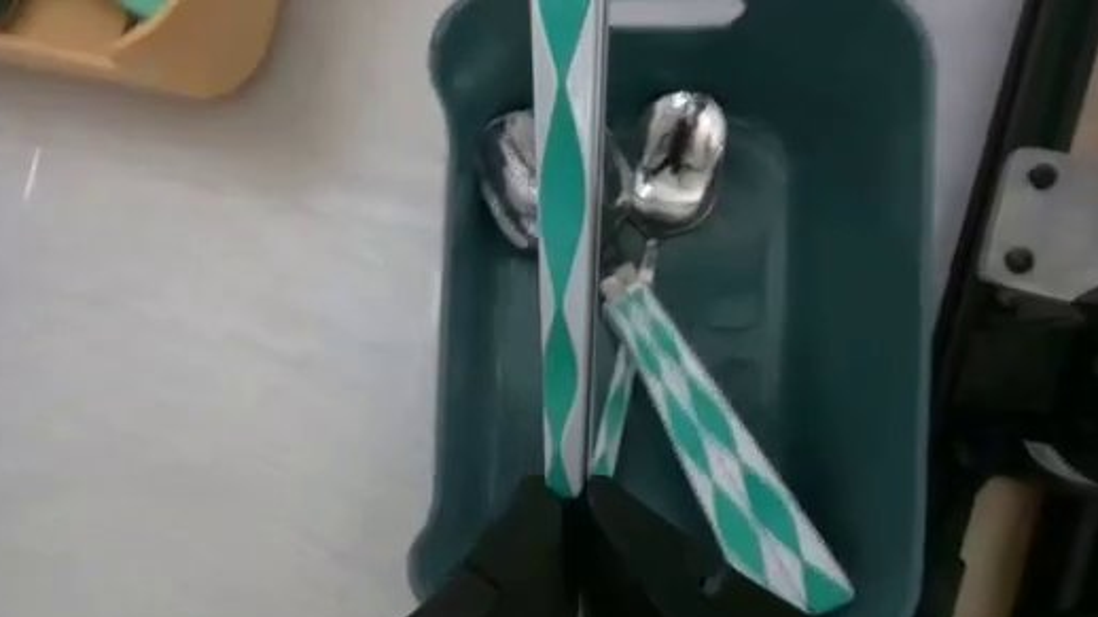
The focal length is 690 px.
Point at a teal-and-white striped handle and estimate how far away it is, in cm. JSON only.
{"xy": [774, 548], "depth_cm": 21.6}
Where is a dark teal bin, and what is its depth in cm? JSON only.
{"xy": [793, 285], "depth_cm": 26.4}
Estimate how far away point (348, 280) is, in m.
0.289
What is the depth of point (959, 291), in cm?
25.2
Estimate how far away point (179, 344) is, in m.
0.293
